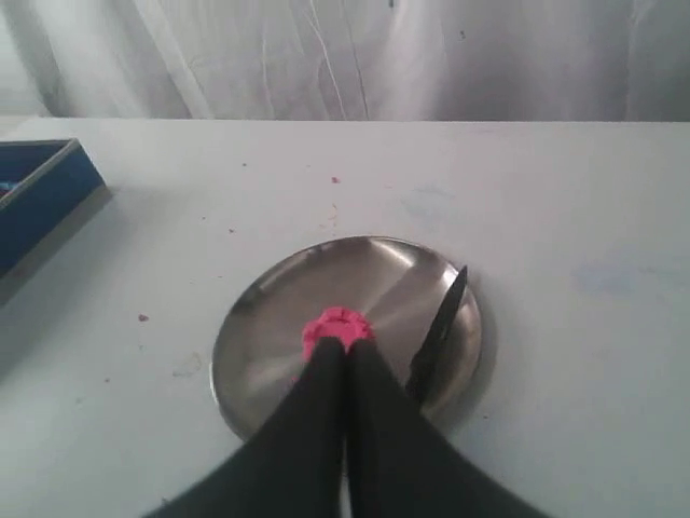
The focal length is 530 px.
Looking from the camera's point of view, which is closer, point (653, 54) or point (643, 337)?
point (643, 337)

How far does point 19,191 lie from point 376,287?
0.576m

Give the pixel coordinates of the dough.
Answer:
(336, 323)

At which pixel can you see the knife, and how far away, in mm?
(439, 329), 509 mm

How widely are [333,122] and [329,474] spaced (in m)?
0.875

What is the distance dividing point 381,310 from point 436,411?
0.427ft

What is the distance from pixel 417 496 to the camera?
0.196ft

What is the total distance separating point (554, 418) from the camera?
0.420 metres

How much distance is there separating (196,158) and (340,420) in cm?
91.1

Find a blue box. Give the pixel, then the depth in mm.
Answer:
(43,200), 837 mm

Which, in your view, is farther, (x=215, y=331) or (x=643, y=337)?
(x=215, y=331)

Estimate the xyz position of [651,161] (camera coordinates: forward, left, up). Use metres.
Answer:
(0.613, -0.352, 0.084)

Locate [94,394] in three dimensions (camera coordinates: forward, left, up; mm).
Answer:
(581, 270, -173)

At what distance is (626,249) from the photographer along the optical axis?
52.4cm

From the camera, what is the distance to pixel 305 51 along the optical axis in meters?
0.890

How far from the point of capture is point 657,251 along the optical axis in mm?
512

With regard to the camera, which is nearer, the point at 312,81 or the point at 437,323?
the point at 437,323

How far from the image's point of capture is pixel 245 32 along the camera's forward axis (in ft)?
2.974

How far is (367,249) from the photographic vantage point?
0.613m

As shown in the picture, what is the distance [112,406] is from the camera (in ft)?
1.846
